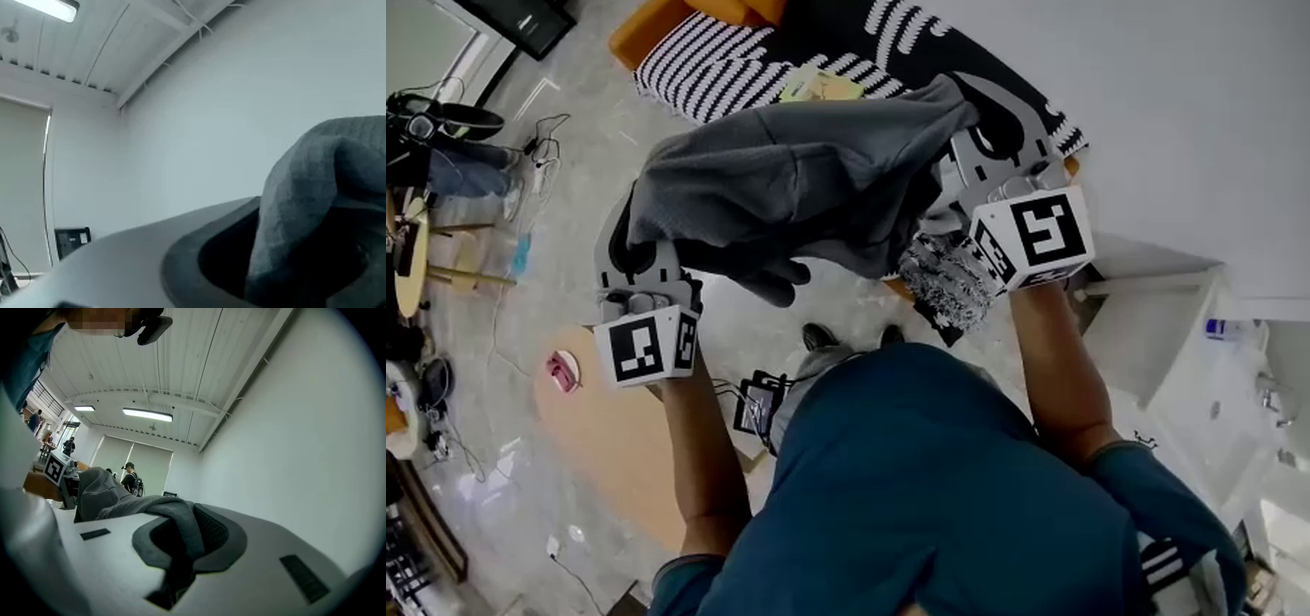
Find the depth of the spot at pixel (160,154). Measure in m.
Answer: 2.10 metres
What's the distance to the spot at pixel (270,36) from the camera position? Measure in m.
Answer: 1.01 metres
What's the additional depth of the spot at pixel (135,37) compared with the spot at pixel (188,32)? Measure in m.
Answer: 0.32 metres
Is it the spot at pixel (205,74) or the spot at pixel (258,130) that's closer to the camera?
Answer: the spot at pixel (258,130)
How far is the spot at pixel (262,39) from me, looking through this camera? Measure in m.
Answer: 1.07 metres
The spot at pixel (270,36) from the spot at pixel (205,74), distance? Measure in m.
Answer: 0.68 metres
